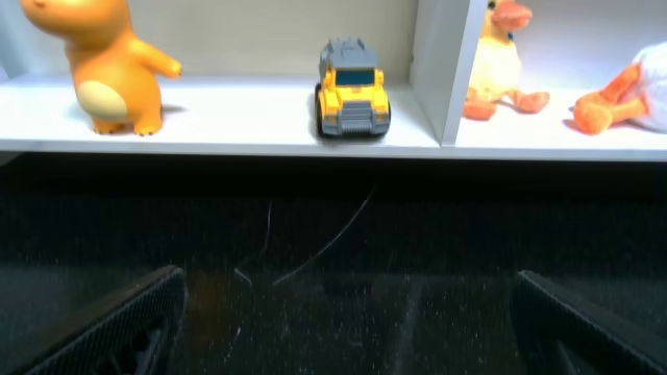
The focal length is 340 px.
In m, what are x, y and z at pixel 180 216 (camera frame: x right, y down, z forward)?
(-0.156, 0.030, 0.362)

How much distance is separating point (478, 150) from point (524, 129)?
0.065 m

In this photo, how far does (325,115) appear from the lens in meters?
0.270

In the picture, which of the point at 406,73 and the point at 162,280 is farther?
the point at 406,73

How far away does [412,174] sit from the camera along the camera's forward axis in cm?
43.4

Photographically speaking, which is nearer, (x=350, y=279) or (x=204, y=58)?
(x=350, y=279)

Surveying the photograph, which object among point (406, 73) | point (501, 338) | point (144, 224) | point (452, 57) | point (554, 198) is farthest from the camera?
point (406, 73)

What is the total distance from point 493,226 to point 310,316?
0.214 metres

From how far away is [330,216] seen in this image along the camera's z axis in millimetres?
363

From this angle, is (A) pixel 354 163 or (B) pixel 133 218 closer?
(B) pixel 133 218

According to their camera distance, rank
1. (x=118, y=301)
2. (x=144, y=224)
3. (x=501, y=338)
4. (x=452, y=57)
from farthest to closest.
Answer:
(x=144, y=224) > (x=452, y=57) > (x=501, y=338) > (x=118, y=301)

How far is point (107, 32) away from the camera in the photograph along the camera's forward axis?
0.259m

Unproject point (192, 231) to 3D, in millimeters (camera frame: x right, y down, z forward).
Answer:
(-135, 44, 341)

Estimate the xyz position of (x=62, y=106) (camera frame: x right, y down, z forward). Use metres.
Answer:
(-0.292, -0.090, 0.370)

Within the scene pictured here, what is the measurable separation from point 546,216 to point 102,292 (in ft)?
1.436

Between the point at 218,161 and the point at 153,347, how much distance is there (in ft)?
1.276

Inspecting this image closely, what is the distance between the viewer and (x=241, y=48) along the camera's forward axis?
0.436 metres

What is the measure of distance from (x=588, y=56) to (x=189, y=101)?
0.474 m

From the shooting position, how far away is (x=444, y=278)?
291 millimetres

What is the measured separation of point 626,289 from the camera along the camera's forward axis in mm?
282

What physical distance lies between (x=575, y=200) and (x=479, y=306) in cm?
22.1

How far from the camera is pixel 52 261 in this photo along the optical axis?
0.308 m

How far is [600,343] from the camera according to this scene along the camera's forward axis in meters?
0.065
